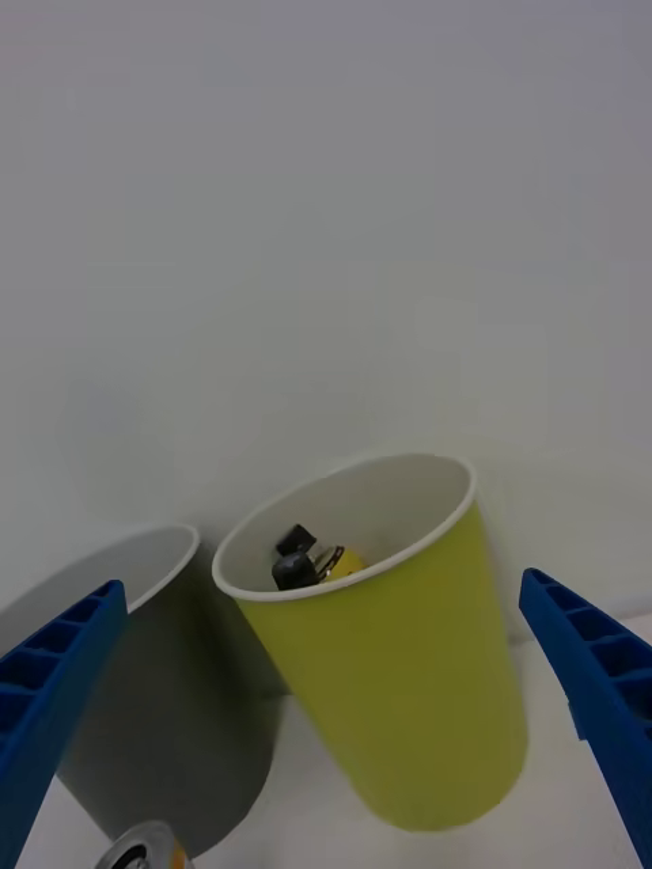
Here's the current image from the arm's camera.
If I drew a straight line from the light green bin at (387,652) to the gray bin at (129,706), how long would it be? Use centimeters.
Approximately 20.1 cm.
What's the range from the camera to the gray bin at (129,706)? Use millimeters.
Approximately 384 mm.
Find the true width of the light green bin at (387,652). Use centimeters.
Approximately 16.4 cm.
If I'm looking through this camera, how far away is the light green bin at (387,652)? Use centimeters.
Approximately 32.5 cm.
